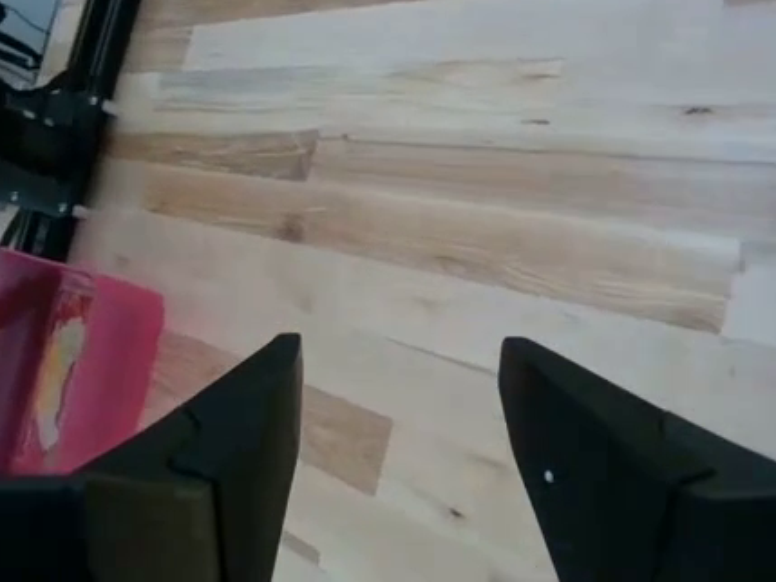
For the fingertips to be even with the bin at pixel [123, 322], the arm must advance 307 mm.
Laterally, the bin at pixel [123, 322] lies away from the gripper tips by 183 mm to the left.
